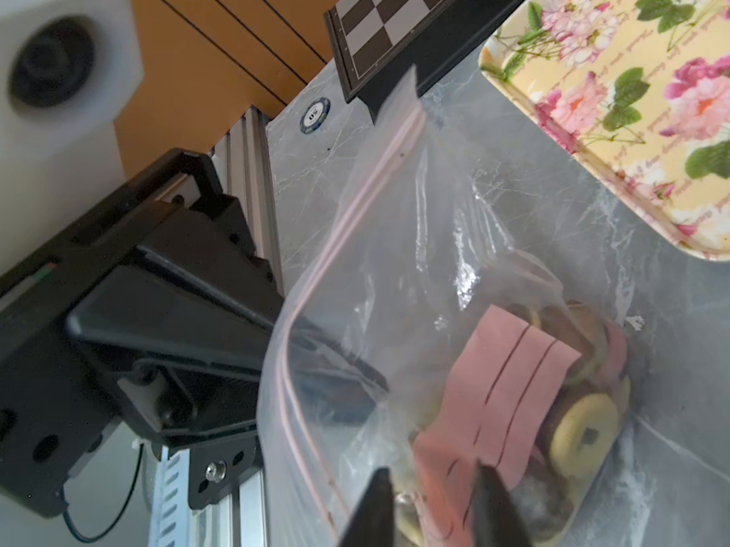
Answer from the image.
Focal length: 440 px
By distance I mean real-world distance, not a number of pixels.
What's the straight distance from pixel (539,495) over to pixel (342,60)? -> About 34.0 cm
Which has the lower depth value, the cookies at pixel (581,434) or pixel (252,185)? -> The cookies at pixel (581,434)
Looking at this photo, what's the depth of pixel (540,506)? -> About 13.3 cm
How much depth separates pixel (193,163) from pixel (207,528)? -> About 14.8 cm
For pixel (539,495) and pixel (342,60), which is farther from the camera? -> Pixel (342,60)
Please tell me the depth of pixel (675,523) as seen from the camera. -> About 14.6 cm
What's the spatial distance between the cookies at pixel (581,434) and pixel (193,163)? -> About 15.8 cm
